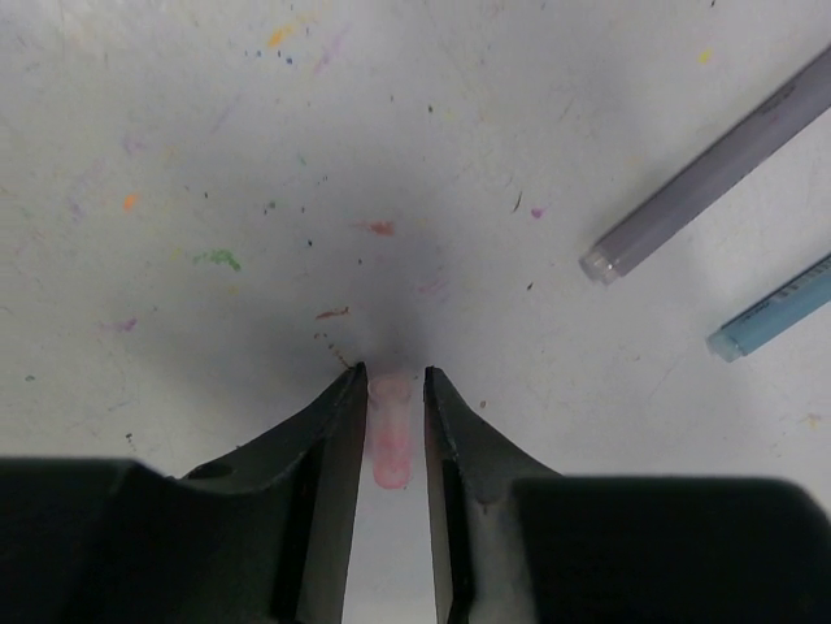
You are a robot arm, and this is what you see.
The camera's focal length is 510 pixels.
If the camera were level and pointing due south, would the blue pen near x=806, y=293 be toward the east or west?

West

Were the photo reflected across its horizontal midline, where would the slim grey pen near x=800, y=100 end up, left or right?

Right

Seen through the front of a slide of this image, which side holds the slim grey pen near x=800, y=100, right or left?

Right

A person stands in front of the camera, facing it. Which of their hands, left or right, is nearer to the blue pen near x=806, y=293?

Left

